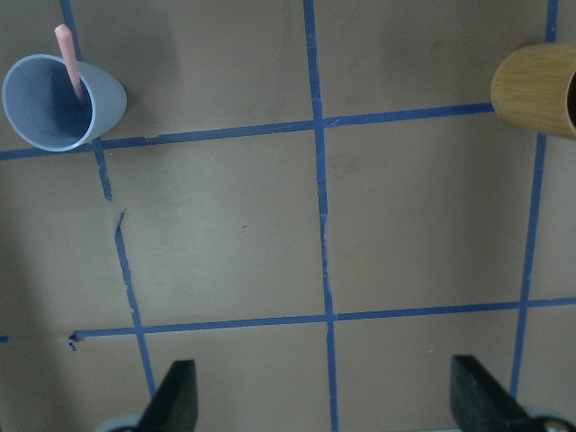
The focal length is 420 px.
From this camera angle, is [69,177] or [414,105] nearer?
[414,105]

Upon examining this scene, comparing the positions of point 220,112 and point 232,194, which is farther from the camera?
point 232,194

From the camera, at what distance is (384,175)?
0.462 metres

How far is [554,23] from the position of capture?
409 mm

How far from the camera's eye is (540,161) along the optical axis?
45.3cm

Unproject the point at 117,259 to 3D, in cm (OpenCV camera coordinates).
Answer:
(-20.7, 5.2, 50.4)

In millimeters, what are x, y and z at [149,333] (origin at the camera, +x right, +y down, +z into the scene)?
(-179, 150, 536)

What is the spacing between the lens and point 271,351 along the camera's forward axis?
54.0 cm

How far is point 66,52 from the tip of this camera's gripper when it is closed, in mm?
289

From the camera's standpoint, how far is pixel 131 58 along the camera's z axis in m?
0.430

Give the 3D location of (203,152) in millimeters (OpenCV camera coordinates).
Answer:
(-94, -70, 459)

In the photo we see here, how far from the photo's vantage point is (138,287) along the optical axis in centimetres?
51.5

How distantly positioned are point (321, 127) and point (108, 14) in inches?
9.54

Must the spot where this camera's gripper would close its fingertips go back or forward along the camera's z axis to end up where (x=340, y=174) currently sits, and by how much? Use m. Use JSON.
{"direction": "forward", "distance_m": 0.303}

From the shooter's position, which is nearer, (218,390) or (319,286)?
(319,286)

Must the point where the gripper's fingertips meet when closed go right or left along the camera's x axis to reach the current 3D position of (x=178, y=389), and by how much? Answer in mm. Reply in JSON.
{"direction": "left", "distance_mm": 45}

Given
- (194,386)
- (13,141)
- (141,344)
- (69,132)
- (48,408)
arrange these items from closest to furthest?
(194,386) → (69,132) → (13,141) → (141,344) → (48,408)

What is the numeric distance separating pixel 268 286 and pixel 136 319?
17.6 cm

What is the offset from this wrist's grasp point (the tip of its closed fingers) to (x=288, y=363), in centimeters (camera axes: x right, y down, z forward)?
(-1.4, 13.4, 38.5)

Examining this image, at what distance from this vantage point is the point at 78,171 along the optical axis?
1.542 feet

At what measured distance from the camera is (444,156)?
0.454 metres

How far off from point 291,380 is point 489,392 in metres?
0.469

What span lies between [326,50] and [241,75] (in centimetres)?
9.0

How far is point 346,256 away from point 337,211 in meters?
0.056

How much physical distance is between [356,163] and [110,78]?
26.5cm

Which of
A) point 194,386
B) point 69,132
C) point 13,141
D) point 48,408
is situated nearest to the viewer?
point 194,386

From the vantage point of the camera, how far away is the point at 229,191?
47.3cm
